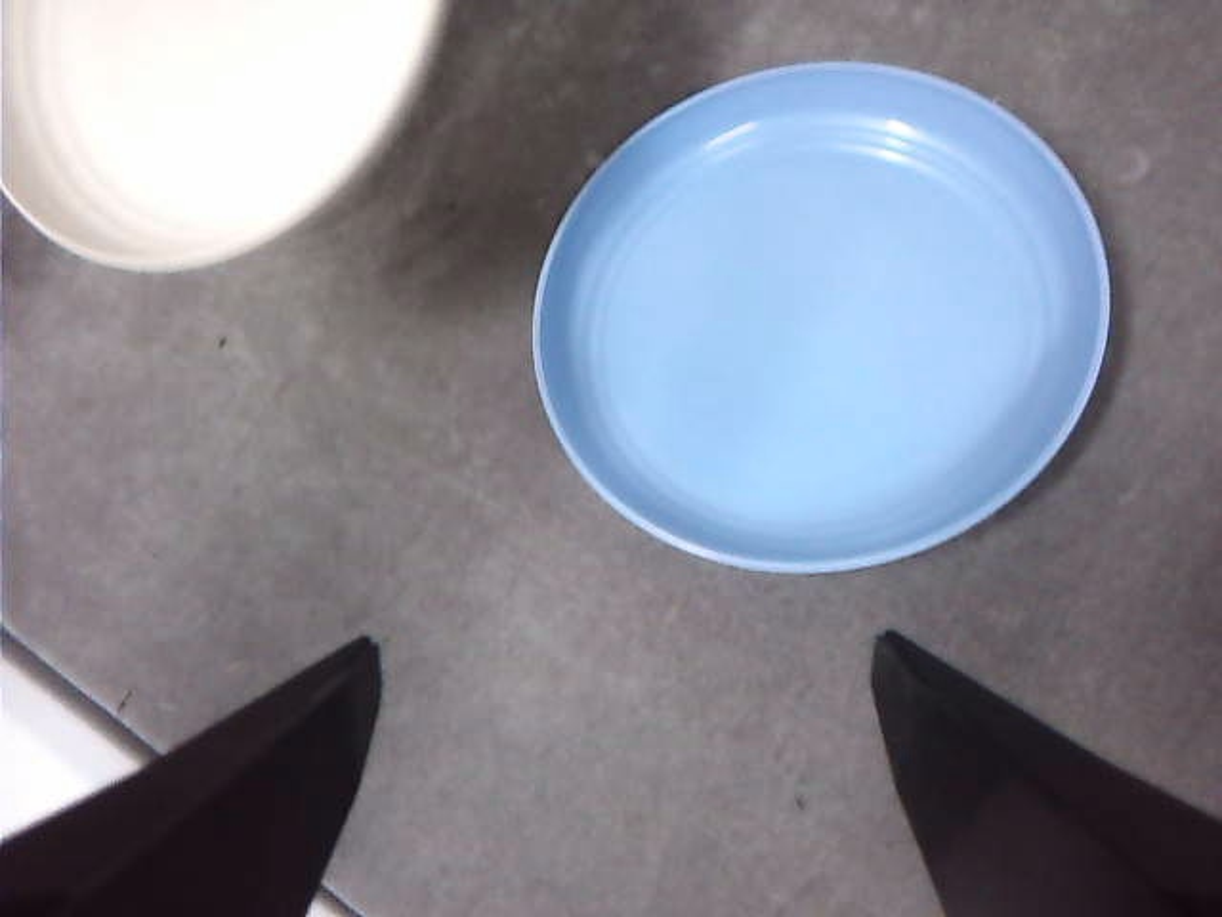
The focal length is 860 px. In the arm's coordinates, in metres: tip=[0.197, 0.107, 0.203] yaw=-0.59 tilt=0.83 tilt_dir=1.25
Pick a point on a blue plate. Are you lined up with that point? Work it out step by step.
Blue plate: pixel (825, 316)
Spot straight below the gripper: (780, 763)
Error right in the image ≈ 0.030 m
Error up in the image ≈ 0.157 m
Image right, in the arm's axes = (cos(yaw), sin(yaw)) = (cos(-0.59), sin(-0.59)) = (0.831, -0.556)
Image up, in the arm's axes = (-sin(yaw), cos(yaw)) = (0.556, 0.831)
Move = error right × image right + error up × image up = 0.030 × (0.831, -0.556) + 0.157 × (0.556, 0.831) = (0.112, 0.114) m
Target = tip + move = (0.197, 0.107) + (0.112, 0.114) = (0.309, 0.221) m
Distance to move = √(0.112² + 0.114²) = 0.160 m
Lined up (within 0.02 m)? 0.160 ≥ 0.02, so no
